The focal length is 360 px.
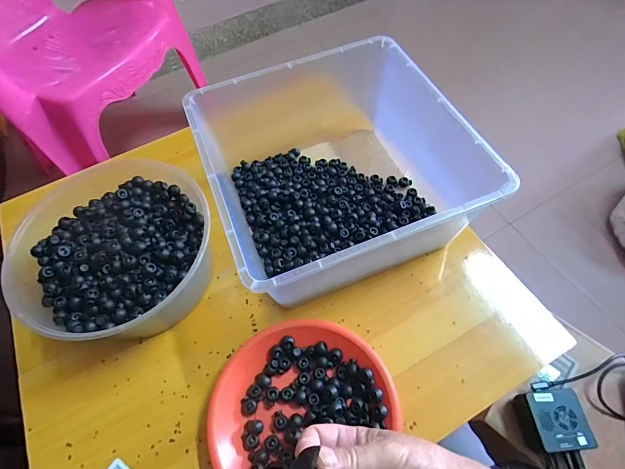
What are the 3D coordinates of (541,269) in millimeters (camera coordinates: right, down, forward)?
(616, 93, 974)

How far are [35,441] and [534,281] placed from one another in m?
1.108

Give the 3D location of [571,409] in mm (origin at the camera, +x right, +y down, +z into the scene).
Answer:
(361, 244, 503)

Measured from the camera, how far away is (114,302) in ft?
1.305

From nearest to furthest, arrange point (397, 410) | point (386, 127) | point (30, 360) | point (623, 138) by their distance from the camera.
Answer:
point (397, 410) < point (30, 360) < point (386, 127) < point (623, 138)

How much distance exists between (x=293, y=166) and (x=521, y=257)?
776 mm

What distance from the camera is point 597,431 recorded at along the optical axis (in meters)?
0.524

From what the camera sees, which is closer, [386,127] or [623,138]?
[386,127]

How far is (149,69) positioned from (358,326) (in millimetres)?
862

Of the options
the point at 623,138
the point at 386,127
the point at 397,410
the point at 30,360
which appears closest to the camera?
the point at 397,410

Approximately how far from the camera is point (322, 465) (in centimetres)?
26.1

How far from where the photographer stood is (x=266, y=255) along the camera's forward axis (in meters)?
0.481

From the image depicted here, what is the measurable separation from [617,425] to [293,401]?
487 millimetres

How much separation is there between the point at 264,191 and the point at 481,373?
362mm

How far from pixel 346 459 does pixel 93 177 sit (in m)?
0.437

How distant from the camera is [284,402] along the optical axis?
15.97 inches

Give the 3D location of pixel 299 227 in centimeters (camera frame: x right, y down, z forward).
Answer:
(-1.7, -1.0, 49.1)

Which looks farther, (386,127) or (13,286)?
(386,127)

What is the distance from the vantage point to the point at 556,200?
985 mm

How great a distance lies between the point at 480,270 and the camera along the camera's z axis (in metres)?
0.475

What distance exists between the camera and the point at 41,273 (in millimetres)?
419

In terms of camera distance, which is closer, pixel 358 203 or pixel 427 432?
pixel 427 432

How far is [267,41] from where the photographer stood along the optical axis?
58.58 inches
